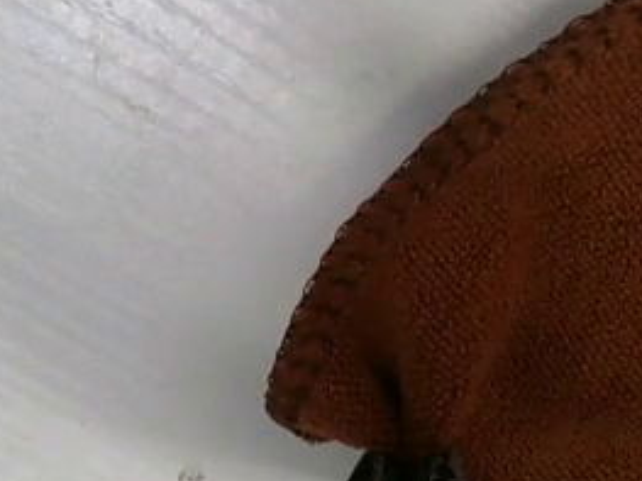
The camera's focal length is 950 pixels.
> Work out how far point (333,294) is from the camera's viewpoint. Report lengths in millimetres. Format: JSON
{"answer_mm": 132}
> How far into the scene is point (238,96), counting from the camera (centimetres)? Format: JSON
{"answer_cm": 12.8}
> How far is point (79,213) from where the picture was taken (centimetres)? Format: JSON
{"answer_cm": 13.7}
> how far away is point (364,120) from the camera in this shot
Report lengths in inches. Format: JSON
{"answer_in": 5.0}
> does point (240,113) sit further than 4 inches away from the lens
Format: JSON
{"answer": true}
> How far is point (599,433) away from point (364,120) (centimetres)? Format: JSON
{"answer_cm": 5.7}
